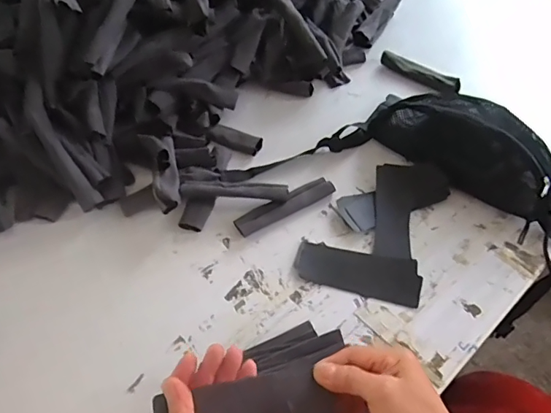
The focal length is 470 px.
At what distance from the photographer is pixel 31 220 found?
2.298 ft

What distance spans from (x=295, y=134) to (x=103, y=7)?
33.4 cm

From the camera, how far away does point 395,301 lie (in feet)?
1.90

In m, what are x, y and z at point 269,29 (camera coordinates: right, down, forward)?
(-0.010, -0.302, 0.800)

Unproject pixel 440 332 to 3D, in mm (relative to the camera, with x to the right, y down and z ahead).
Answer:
(196, 149, 553)

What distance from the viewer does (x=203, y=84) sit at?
780mm

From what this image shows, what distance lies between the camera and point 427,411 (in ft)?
1.14

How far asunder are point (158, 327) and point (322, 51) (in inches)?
20.21

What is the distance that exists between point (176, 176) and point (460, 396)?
0.80 metres

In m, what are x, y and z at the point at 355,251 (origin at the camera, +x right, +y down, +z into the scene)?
(0.107, 0.060, 0.626)

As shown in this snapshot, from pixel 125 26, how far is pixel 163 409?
1.818ft

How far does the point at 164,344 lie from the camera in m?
0.57

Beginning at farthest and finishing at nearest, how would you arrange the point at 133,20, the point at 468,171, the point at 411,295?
the point at 133,20
the point at 468,171
the point at 411,295

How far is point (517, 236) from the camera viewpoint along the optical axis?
24.50 inches

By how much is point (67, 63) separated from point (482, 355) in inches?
48.06

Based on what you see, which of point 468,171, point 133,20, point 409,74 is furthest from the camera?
point 409,74

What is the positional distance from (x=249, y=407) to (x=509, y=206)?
0.45 meters

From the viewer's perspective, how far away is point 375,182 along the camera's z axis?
26.76 inches

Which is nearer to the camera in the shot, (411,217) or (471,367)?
(411,217)

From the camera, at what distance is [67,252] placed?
2.200 ft

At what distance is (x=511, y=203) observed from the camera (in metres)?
0.63

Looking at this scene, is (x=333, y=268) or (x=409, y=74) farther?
(x=409, y=74)

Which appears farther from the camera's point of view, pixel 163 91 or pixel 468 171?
pixel 163 91
